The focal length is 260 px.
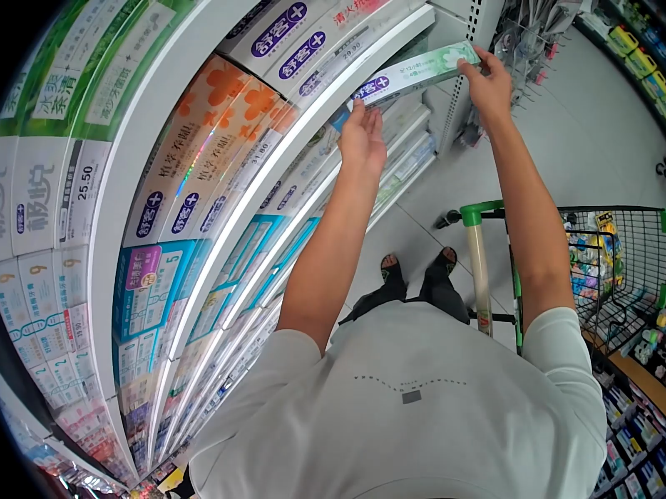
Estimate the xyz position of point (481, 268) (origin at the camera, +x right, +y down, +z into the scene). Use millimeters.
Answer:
(229, 29, 348)

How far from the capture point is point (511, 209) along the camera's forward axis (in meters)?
0.276

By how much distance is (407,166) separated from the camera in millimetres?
963

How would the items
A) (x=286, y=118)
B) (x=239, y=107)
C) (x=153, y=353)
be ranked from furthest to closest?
(x=153, y=353), (x=286, y=118), (x=239, y=107)

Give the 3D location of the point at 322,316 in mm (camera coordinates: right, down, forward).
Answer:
(-15, 85, 318)

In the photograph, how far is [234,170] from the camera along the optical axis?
309 mm

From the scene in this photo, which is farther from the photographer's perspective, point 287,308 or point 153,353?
point 153,353

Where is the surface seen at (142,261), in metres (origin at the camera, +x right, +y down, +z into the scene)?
(-0.262, 0.012, 0.277)

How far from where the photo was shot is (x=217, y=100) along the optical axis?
205 mm

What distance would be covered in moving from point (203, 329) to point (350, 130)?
611 millimetres

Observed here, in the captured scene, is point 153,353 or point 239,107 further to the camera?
point 153,353

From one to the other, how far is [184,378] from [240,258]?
61.4cm

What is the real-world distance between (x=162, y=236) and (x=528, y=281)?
1.580 ft

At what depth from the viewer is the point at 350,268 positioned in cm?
34.3

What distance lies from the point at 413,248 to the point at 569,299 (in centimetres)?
105.9

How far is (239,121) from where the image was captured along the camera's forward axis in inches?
9.84

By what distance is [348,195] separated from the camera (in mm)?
335

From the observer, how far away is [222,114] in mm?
225

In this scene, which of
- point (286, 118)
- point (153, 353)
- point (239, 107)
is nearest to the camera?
point (239, 107)

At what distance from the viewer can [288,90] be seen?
266mm

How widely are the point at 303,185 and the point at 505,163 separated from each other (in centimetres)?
37.4

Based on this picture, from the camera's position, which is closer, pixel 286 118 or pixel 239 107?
pixel 239 107

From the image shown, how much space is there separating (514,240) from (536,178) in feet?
0.298
